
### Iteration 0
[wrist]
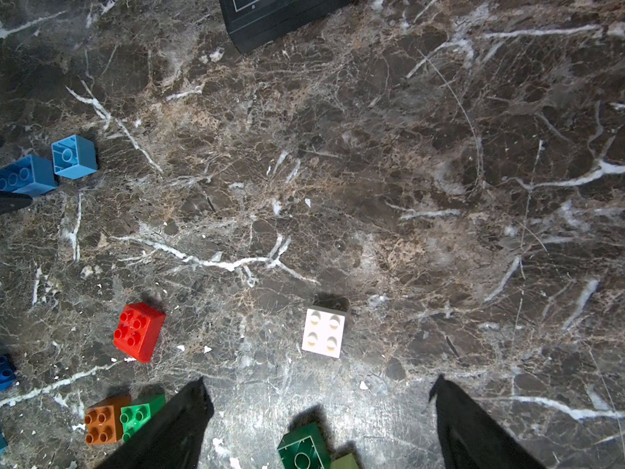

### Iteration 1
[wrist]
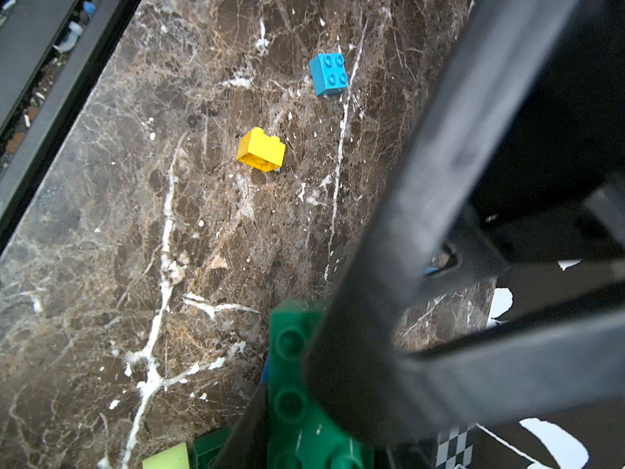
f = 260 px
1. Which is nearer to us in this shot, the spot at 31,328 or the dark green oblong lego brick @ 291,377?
dark green oblong lego brick @ 291,377
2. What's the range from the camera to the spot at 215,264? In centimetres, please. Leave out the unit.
23.9
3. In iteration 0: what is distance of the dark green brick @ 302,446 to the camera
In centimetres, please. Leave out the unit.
21.1
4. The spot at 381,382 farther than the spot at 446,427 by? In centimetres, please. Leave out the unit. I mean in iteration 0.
13.7
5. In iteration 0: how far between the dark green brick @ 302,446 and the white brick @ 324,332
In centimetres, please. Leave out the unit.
8.9
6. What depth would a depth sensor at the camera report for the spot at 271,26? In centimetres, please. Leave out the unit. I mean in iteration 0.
25.3
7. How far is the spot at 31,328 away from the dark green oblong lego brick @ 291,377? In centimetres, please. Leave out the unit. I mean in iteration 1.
20.5
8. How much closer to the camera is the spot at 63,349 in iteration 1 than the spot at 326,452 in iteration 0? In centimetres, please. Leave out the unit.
3.1
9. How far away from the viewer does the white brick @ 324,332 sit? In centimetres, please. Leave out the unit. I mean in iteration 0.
21.3
